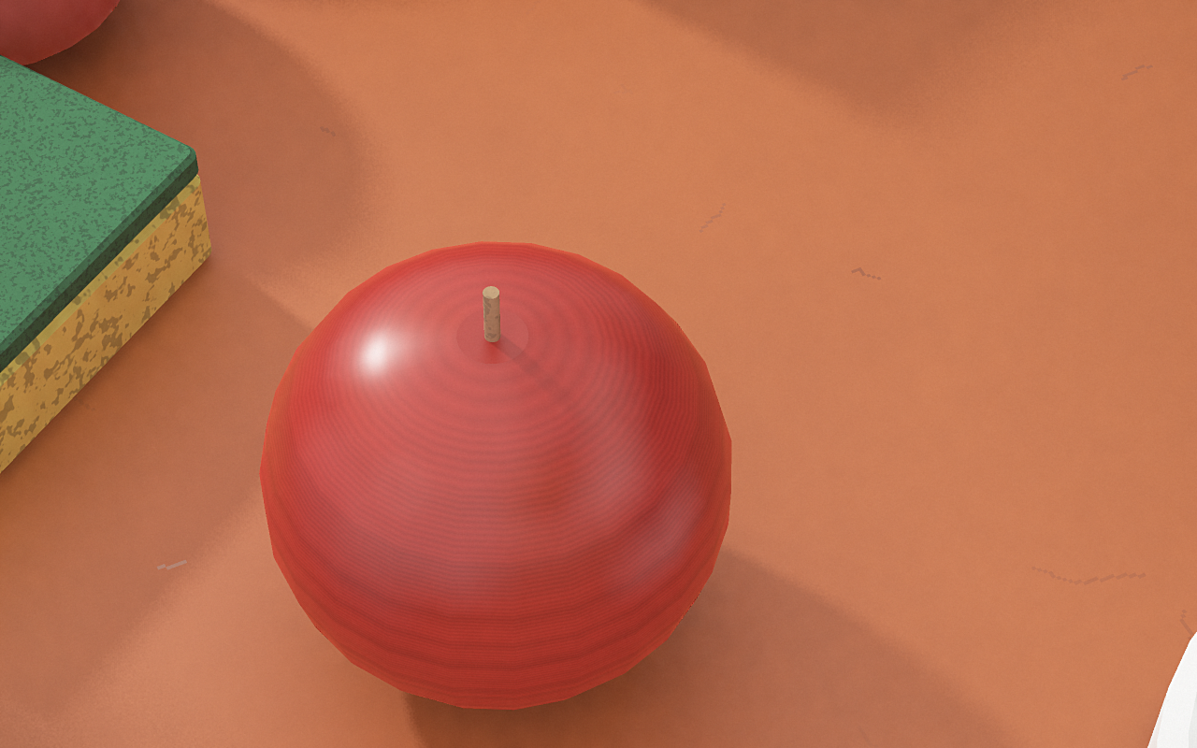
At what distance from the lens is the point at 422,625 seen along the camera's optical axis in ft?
1.262

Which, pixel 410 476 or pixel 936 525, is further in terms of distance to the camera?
pixel 936 525

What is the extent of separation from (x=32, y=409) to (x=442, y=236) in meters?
0.088

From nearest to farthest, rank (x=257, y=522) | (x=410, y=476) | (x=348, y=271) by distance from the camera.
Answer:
1. (x=410, y=476)
2. (x=257, y=522)
3. (x=348, y=271)

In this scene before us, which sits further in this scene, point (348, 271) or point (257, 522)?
point (348, 271)

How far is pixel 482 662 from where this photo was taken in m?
0.388

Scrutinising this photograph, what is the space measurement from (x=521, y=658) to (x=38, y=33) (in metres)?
0.183

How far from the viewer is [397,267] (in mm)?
406

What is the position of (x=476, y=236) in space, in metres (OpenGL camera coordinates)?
(-0.024, 0.027, -0.495)

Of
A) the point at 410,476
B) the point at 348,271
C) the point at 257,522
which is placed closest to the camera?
the point at 410,476

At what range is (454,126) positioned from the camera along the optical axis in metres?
0.514

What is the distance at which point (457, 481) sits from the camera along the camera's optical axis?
0.377 meters

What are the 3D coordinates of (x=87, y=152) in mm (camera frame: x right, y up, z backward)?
(-95, 41, -467)

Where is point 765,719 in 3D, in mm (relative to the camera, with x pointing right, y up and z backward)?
(28, -58, -427)

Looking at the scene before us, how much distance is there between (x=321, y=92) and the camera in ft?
1.704

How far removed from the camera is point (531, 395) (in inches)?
15.01

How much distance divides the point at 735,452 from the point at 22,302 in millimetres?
130

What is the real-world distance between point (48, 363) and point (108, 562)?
0.125 feet

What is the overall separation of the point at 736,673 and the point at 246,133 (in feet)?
0.522

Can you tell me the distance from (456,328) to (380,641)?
5.0cm

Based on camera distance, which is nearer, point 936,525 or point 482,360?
point 482,360

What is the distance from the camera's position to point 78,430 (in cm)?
46.4

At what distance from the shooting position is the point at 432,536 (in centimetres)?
37.8
